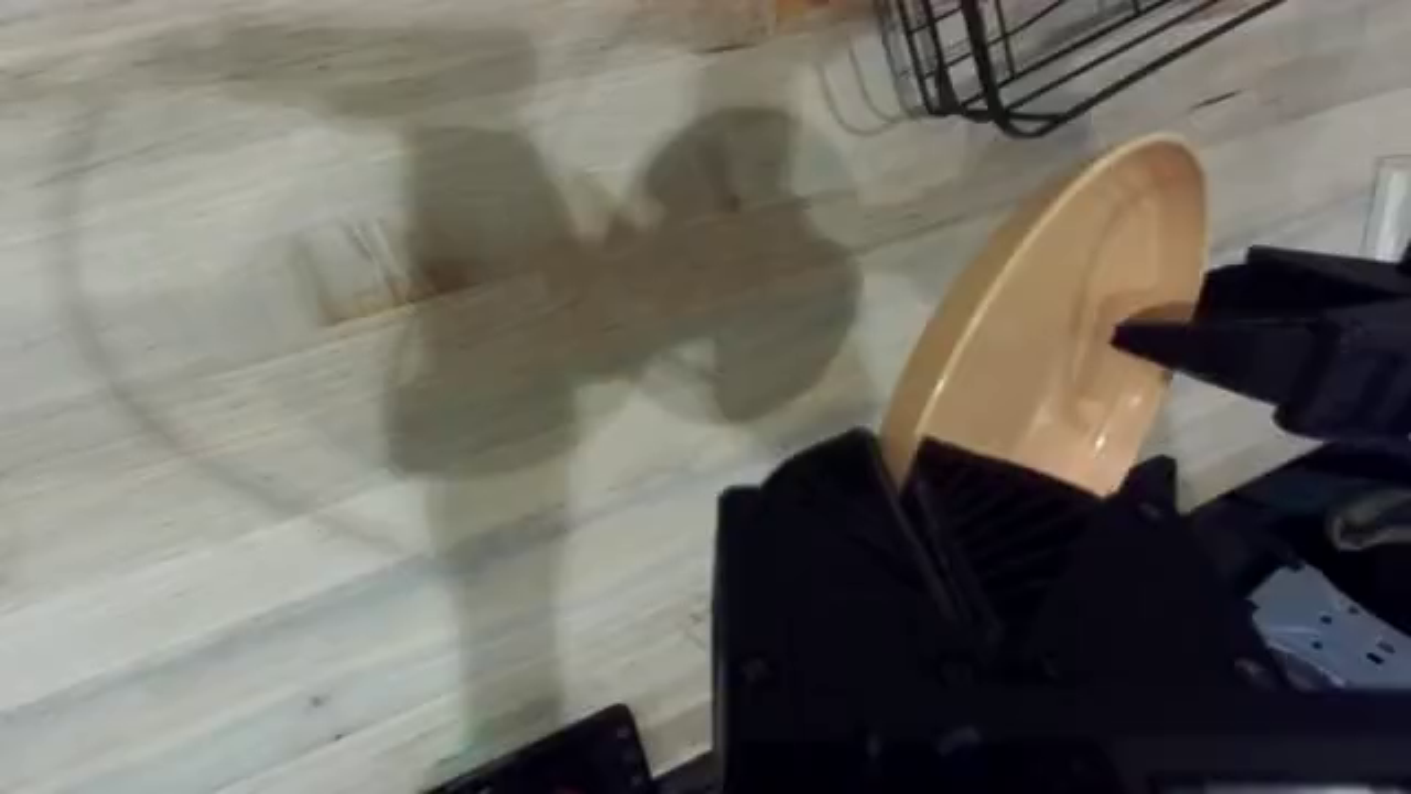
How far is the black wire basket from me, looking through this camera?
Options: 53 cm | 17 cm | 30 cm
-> 53 cm
